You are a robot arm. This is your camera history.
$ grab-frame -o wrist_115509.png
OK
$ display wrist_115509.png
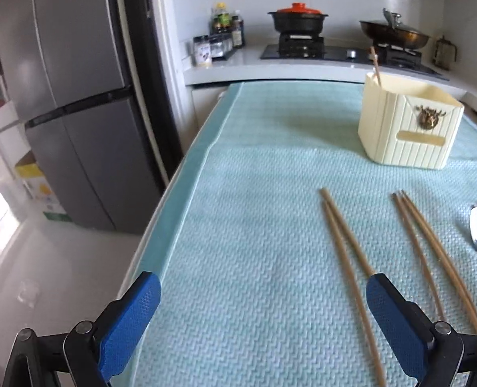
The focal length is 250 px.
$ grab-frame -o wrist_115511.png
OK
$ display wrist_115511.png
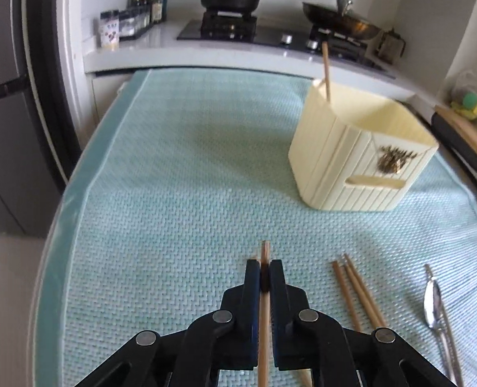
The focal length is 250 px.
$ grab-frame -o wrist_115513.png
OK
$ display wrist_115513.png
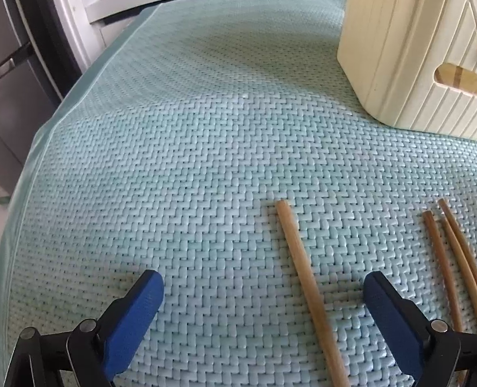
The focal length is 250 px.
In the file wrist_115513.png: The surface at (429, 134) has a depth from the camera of 153 mm.
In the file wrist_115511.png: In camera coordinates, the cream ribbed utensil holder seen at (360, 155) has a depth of 234 mm.
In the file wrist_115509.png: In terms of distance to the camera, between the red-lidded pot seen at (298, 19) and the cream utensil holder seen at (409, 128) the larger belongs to the red-lidded pot.
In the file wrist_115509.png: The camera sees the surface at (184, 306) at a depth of 222 mm.
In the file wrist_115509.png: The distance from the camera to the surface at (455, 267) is 194 mm.
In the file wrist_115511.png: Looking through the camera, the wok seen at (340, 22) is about 638 mm away.
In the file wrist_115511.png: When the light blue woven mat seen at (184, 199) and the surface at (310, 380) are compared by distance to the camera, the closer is the surface at (310, 380).
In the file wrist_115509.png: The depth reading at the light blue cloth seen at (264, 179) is 357 mm.
